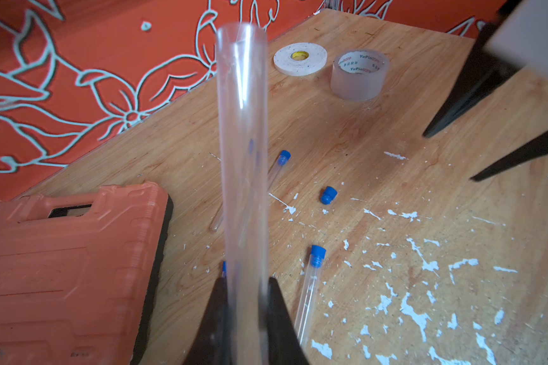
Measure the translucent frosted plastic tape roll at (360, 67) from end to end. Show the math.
Real size ~ 9.7 cm
Opposite edges: (356, 100), (363, 49)
Size in pixels = sqrt((363 - 356)**2 + (100 - 49)**2) = 51 px
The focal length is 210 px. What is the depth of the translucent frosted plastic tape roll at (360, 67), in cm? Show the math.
Depth = focal length * real size / size in pixels = 210 * 9.7 / 51 = 39.9 cm
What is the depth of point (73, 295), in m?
0.210
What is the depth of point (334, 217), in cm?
27.3
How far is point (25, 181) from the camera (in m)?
0.406
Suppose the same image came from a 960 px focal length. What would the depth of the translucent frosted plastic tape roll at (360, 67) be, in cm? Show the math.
Depth = focal length * real size / size in pixels = 960 * 9.7 / 51 = 182.6 cm
